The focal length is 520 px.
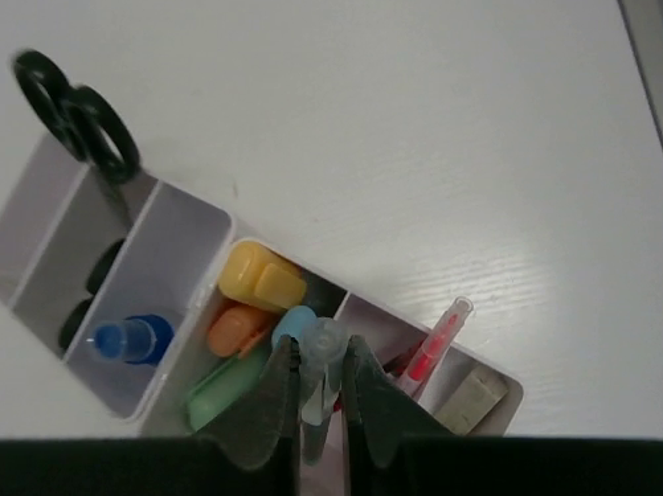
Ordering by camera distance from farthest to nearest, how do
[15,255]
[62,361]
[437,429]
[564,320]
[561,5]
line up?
1. [561,5]
2. [564,320]
3. [15,255]
4. [62,361]
5. [437,429]

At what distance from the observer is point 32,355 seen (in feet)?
1.12

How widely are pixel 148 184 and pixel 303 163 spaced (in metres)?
0.12

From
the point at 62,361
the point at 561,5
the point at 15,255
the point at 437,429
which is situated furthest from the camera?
the point at 561,5

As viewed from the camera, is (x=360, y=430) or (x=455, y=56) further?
(x=455, y=56)

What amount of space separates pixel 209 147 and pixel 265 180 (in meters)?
0.04

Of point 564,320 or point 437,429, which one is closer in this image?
point 437,429

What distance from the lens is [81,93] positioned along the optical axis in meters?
0.20

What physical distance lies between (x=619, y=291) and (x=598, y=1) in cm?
18.8

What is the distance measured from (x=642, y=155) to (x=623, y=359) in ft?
0.42

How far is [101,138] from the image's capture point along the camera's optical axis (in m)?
0.23

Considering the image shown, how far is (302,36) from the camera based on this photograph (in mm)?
354

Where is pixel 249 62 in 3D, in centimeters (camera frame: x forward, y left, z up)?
(35.5, 5.5, 12.5)

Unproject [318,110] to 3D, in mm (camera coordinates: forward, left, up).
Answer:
(346, 9, 90)

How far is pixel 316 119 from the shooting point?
34.6 cm

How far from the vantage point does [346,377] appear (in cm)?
11.0

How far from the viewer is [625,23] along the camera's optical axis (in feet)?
1.13

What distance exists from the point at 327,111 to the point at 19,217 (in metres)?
0.19

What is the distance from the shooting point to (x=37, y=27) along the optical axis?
0.37m

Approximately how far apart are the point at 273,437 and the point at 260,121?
0.30m

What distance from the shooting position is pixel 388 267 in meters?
0.33

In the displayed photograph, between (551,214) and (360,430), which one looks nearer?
(360,430)

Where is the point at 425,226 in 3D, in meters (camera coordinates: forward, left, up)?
(0.331, -0.059, 0.013)
